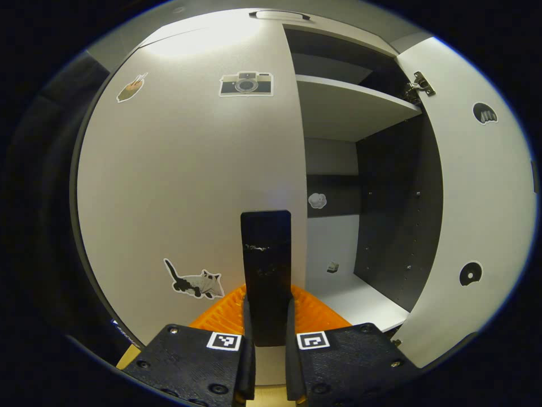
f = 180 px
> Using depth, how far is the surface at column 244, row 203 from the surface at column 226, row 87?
The surface at column 226, row 87 lies at a distance from the surface at column 244, row 203 of about 0.122 m.
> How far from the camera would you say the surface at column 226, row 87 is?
The surface at column 226, row 87 has a depth from the camera of 0.130 m.
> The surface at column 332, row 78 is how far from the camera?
The surface at column 332, row 78 appears at a camera distance of 0.337 m.
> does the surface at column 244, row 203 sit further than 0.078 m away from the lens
yep
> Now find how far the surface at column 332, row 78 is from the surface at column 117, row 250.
From the surface at column 117, row 250 to the surface at column 332, row 78 it is 0.565 m.
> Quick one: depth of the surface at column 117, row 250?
The picture puts the surface at column 117, row 250 at a depth of 0.128 m.
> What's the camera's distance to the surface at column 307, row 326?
From the lens, the surface at column 307, row 326 is about 0.073 m away.
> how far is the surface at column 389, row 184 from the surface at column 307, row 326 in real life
The surface at column 307, row 326 and the surface at column 389, row 184 sit about 0.365 m from each other.
